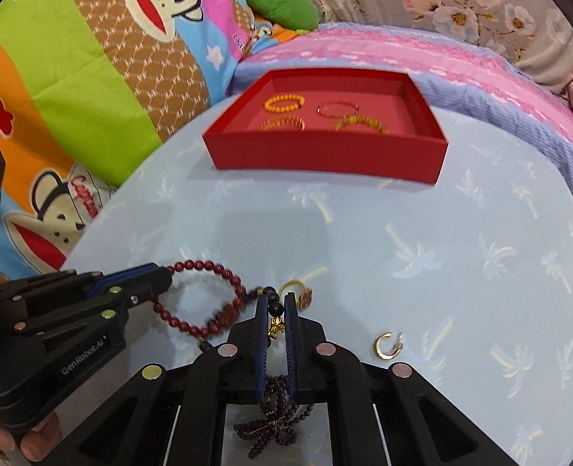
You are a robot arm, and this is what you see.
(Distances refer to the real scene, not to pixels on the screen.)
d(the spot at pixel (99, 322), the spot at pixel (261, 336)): 72 mm
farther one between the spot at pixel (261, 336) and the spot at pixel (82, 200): the spot at pixel (82, 200)
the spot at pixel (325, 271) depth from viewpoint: 173 mm
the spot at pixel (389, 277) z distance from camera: 161 mm
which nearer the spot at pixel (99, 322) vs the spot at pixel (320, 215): the spot at pixel (99, 322)
